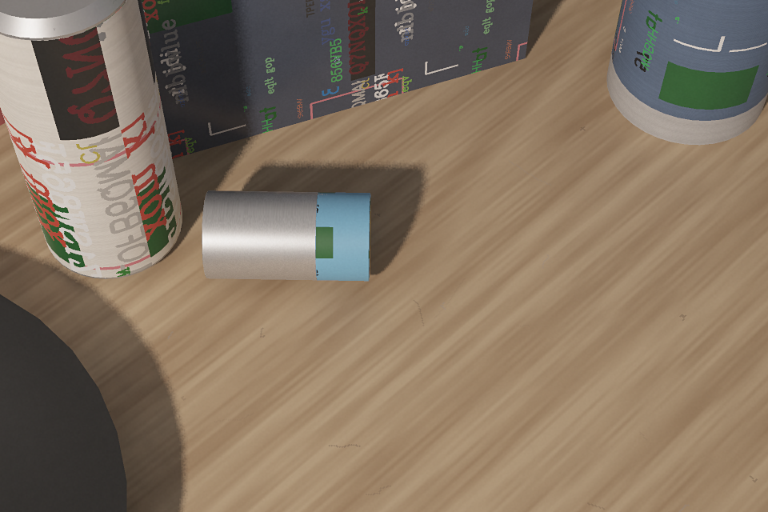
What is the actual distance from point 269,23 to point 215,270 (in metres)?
0.095

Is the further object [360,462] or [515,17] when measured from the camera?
[515,17]

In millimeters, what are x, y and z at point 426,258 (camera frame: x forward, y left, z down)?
(502, -17, 1)

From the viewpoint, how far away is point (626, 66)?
52.8 cm

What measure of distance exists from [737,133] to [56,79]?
0.925ft

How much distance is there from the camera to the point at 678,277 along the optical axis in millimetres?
498

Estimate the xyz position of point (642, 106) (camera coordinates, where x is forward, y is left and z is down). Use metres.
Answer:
(0.531, -0.106, -0.061)

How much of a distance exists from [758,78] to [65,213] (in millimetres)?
270

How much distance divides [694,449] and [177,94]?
23.3 centimetres

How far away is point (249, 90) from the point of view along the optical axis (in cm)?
51.4

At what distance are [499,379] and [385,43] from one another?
14.6cm

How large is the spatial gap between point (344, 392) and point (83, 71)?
0.147 meters

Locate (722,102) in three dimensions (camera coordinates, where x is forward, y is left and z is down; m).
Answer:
(0.516, -0.134, -0.061)

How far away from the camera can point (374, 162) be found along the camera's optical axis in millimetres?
529

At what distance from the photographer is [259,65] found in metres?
0.505

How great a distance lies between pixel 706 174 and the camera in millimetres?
527

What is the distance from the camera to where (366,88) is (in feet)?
1.771

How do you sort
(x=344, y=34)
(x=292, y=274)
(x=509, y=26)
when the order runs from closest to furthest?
1. (x=292, y=274)
2. (x=344, y=34)
3. (x=509, y=26)

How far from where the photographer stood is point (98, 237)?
46.8cm

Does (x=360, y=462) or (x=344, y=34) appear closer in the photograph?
(x=360, y=462)

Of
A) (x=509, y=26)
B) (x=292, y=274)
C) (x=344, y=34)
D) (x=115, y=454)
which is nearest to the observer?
(x=115, y=454)

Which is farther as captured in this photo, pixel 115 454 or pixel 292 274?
pixel 292 274

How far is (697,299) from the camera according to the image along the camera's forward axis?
0.492m
